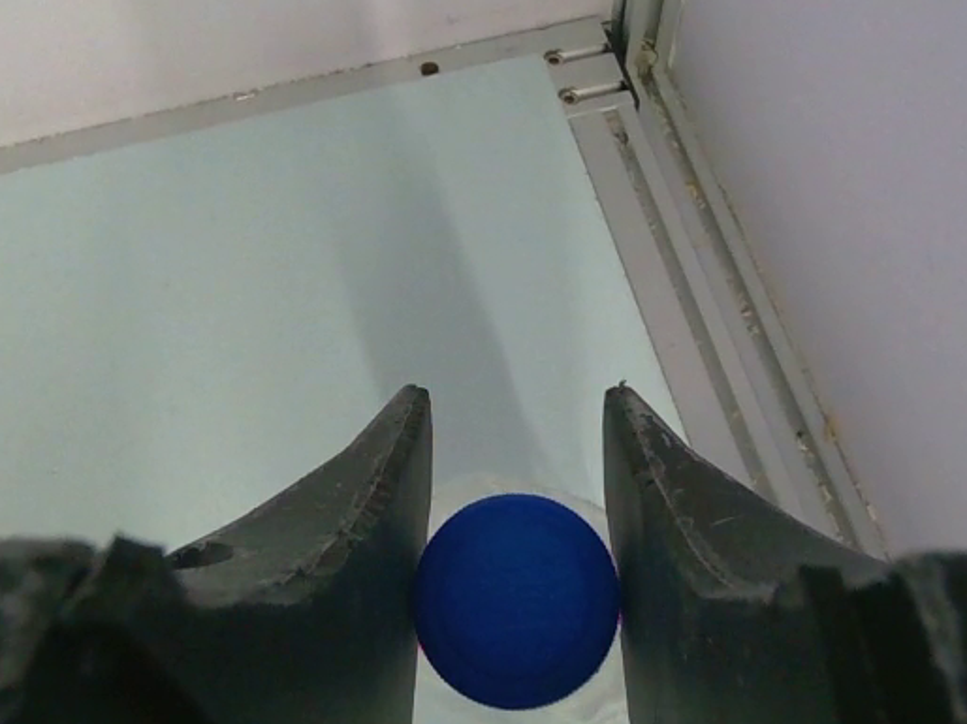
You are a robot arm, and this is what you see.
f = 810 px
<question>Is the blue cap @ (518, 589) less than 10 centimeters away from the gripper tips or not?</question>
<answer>Yes.</answer>
